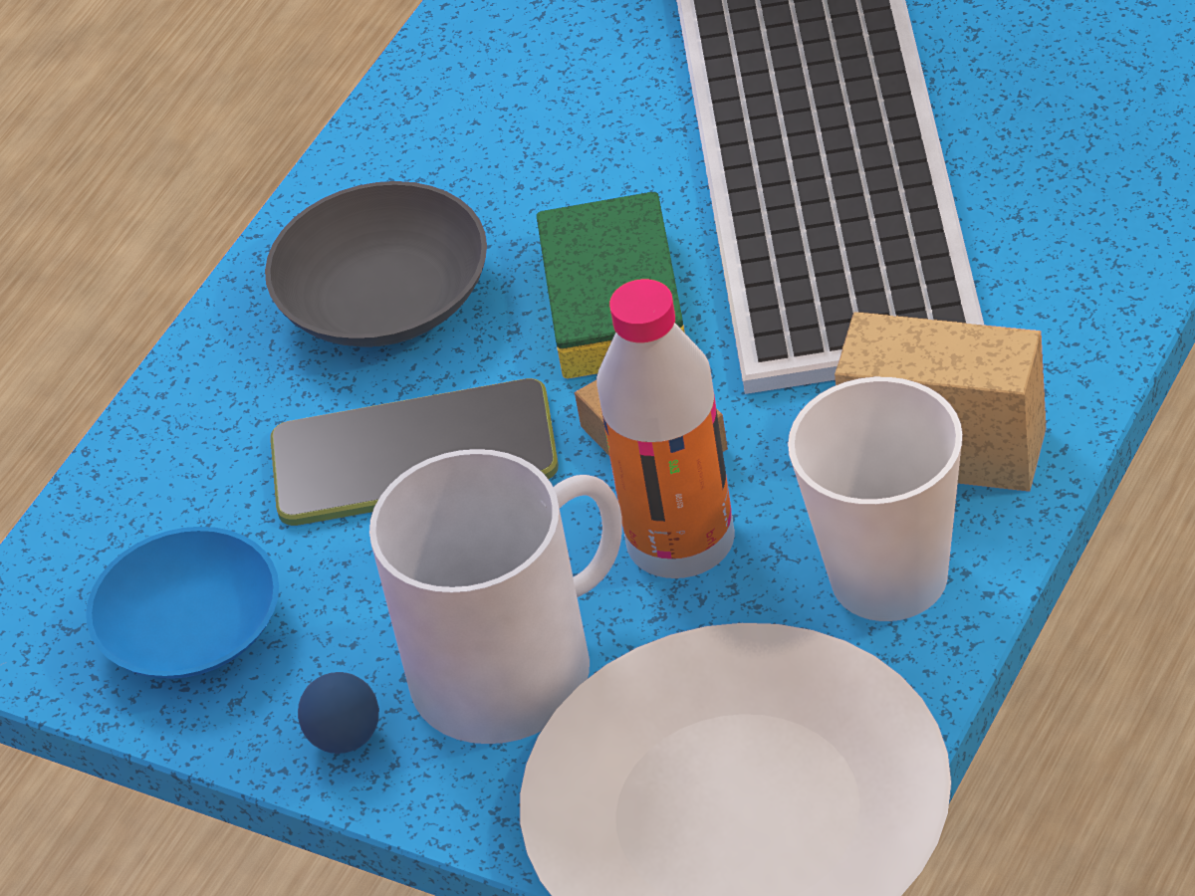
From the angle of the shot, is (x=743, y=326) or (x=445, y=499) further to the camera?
(x=743, y=326)

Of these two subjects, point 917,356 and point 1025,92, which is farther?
point 1025,92

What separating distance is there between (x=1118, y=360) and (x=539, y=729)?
0.37m

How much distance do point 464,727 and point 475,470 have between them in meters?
0.13

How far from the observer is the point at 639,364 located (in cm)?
171.9

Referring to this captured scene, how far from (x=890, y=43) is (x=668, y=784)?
1.731ft

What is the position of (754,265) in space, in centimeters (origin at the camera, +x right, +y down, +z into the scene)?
(8.5, -9.8, 193.8)

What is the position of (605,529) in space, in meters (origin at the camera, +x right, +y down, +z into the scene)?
(0.004, 0.040, 1.768)

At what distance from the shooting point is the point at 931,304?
1.90 metres

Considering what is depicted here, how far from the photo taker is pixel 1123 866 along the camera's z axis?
2636 millimetres

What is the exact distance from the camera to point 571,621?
1.74 meters

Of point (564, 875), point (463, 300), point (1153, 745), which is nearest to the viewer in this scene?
point (564, 875)

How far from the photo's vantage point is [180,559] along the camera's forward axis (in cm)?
185.1

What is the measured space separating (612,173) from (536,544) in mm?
331

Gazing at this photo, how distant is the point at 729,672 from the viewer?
1.75m

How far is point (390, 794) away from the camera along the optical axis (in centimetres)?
174.3

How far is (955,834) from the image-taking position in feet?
8.78
